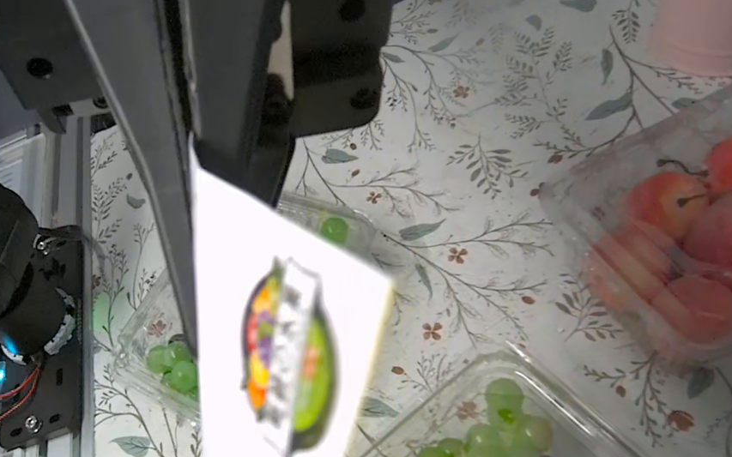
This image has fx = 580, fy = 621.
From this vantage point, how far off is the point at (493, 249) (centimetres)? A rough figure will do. 45 centimetres
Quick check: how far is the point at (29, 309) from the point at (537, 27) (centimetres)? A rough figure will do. 50 centimetres
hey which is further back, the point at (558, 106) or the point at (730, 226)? the point at (558, 106)
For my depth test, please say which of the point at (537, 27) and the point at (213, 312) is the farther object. the point at (537, 27)
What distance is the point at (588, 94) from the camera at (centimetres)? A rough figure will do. 52 centimetres
